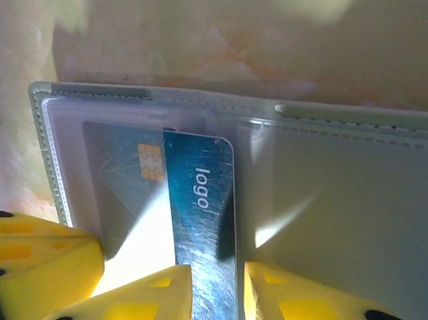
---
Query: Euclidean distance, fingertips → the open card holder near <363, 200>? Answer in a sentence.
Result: The open card holder near <363, 200> sits 4.6 cm from the gripper's fingertips.
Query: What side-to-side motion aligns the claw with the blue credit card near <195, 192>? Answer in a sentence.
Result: The TCP must translate sideways to align with the blue credit card near <195, 192>, by 0.6 cm to the left.
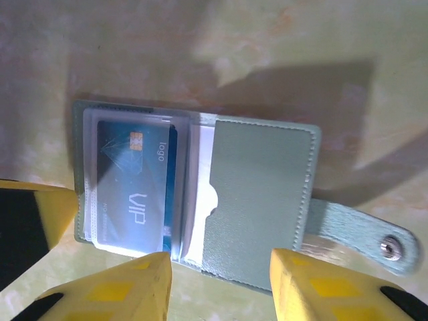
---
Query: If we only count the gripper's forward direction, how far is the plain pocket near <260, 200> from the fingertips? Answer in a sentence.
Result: Projected onto the approach axis, the distance from the fingertips to the plain pocket near <260, 200> comes to 6.1 cm.
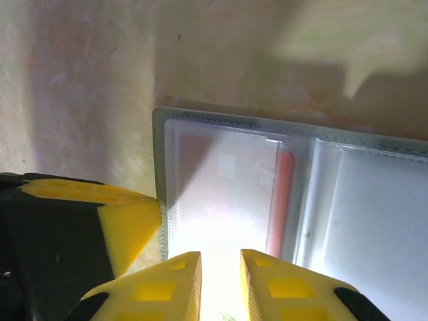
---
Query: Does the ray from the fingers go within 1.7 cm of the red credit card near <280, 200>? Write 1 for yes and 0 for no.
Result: 0
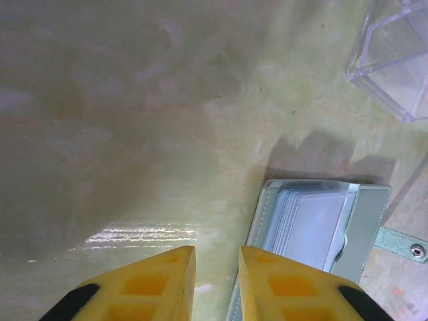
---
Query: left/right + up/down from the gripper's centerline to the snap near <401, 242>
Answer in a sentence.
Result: To point right at the snap near <401, 242>, I need to shift 16.8 cm to the right and 10.9 cm down.
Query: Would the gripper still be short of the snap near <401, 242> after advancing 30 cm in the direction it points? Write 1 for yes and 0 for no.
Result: 0
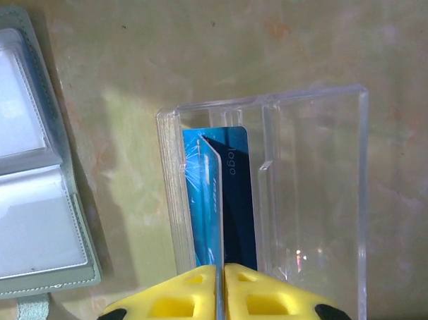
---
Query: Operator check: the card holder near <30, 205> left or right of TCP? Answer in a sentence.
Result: Compared with the jaws, the card holder near <30, 205> is off to the left.
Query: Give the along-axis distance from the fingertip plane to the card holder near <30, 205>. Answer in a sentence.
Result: Along the gripper's pointing direction, the card holder near <30, 205> lies ahead of the fingertips by 6.5 cm.
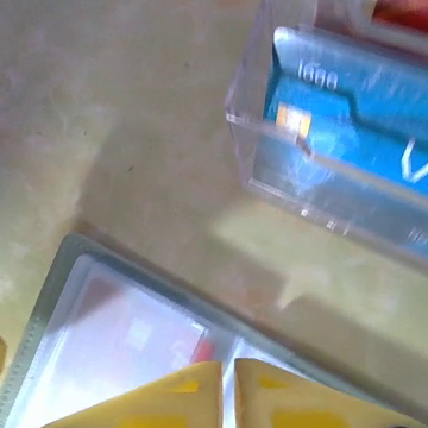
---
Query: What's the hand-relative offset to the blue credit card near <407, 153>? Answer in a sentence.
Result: In the end effector's own frame, reaching the blue credit card near <407, 153> takes a move of 5.0 cm to the right, 3.1 cm up and 5.1 cm forward.
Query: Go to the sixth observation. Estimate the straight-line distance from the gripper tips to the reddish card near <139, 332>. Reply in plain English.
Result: Straight-line range from the fingertips to the reddish card near <139, 332>: 8.5 cm.
